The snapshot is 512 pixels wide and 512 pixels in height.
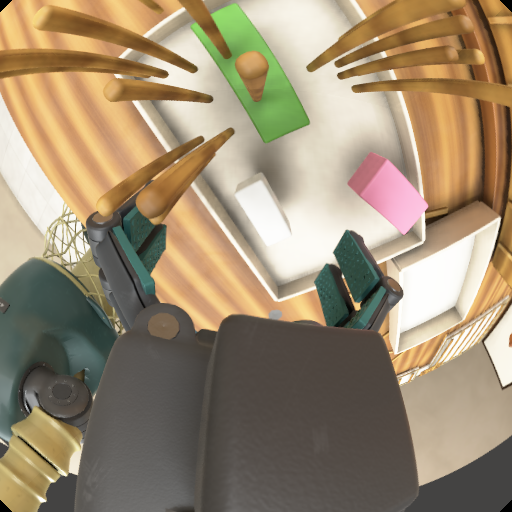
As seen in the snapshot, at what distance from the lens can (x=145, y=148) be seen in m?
0.163

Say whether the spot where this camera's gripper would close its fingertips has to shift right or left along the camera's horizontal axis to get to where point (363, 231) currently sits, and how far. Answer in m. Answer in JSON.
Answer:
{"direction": "right", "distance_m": 0.114}

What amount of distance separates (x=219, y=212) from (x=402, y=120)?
0.175 meters

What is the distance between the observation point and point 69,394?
0.236m

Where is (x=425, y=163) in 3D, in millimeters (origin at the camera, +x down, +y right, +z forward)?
(-98, 180, 161)

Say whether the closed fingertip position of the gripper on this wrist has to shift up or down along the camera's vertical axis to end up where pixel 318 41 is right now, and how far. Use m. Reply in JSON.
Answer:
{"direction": "up", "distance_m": 0.152}

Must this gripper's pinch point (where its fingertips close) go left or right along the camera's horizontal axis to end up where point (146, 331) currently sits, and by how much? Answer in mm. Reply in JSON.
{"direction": "left", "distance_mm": 24}

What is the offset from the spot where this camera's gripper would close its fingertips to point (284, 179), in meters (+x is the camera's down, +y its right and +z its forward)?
(-0.054, 0.027, 0.038)

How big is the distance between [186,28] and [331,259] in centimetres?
26.4

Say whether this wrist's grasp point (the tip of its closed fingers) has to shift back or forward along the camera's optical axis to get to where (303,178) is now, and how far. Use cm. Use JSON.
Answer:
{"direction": "forward", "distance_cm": 3.6}

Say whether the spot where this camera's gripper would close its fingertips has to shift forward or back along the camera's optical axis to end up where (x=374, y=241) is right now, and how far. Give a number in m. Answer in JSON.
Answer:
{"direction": "forward", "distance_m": 0.073}

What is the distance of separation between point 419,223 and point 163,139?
24.7 centimetres

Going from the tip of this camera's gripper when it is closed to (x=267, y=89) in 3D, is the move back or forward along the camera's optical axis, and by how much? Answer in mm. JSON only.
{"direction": "back", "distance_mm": 45}

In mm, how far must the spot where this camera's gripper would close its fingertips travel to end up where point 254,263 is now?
75

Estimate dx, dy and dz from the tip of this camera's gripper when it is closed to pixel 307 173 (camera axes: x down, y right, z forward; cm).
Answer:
(-5.9, 4.6, 3.3)

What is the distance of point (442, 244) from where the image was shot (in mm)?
169

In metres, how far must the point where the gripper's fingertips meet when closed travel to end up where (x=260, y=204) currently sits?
0.025

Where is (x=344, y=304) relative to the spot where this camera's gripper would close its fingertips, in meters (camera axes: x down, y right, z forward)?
(0.041, 0.056, -0.017)

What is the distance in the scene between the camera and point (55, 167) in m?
0.160

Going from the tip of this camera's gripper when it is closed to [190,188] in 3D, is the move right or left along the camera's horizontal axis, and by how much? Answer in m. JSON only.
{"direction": "left", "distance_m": 0.061}
